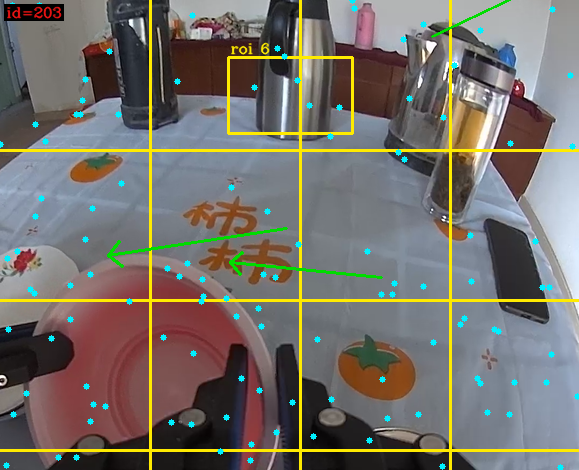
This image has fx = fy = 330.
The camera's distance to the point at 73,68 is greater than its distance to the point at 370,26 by 65.0 centimeters.
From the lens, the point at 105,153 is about 48.1 centimeters away.
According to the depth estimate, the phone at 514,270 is 32.7 centimeters from the camera.
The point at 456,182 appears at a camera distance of 36.6 centimeters.
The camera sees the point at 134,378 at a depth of 14.0 centimeters.
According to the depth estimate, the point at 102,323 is 13.1 centimeters from the camera.
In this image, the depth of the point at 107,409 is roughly 12.8 centimeters.
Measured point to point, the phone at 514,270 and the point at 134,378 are 39.9 centimeters apart.
